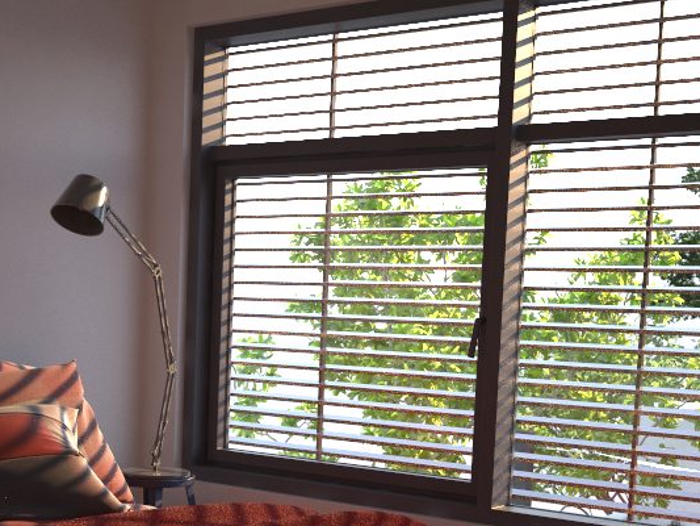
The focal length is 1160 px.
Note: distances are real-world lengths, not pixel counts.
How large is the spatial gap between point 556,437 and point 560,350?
0.31m

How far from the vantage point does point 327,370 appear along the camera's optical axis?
479 centimetres

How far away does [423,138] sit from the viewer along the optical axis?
178 inches

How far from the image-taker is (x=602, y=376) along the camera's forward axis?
411cm

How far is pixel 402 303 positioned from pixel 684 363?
45.3 inches

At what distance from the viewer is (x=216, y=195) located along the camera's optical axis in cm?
513

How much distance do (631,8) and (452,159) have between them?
811mm

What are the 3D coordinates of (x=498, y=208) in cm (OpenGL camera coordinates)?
(53, 19, -425)

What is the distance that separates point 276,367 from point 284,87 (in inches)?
46.0

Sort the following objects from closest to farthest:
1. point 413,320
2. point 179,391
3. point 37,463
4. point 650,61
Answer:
1. point 37,463
2. point 650,61
3. point 413,320
4. point 179,391

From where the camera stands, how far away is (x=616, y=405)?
4067mm

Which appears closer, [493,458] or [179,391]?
[493,458]

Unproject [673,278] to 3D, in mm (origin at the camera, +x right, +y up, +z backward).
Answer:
(1095, -54, -3993)

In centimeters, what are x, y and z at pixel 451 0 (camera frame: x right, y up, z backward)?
(37, 94, -442)

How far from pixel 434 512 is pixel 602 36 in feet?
5.92

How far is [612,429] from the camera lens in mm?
4071

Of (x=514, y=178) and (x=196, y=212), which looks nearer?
(x=514, y=178)

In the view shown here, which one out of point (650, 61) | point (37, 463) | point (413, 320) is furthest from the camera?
point (413, 320)

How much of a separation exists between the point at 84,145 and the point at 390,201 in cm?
129

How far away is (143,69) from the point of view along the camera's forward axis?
5.16 m

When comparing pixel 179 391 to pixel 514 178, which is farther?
pixel 179 391

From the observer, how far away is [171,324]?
5063 mm

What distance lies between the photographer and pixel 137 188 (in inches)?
201
